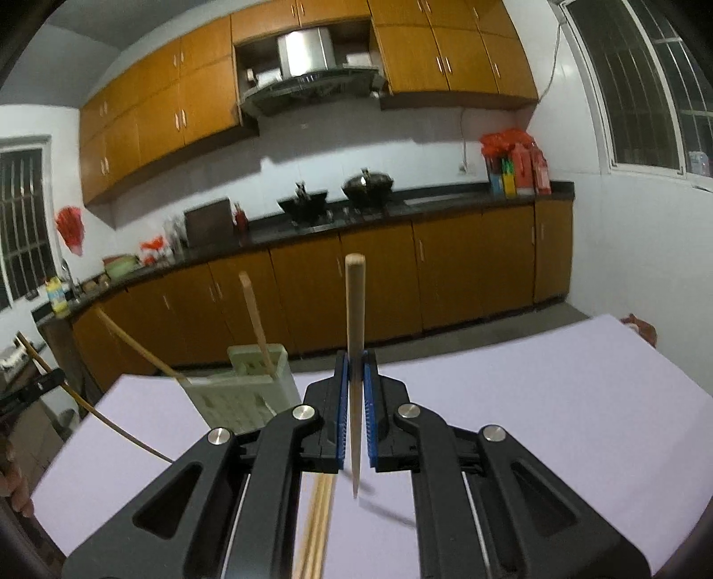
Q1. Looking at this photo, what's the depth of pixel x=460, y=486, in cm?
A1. 4.8

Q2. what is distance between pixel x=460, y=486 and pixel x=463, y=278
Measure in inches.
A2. 62.5

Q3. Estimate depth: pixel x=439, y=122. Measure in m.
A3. 1.714

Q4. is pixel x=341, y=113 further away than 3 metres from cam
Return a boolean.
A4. False

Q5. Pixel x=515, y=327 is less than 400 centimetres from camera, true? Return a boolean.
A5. True

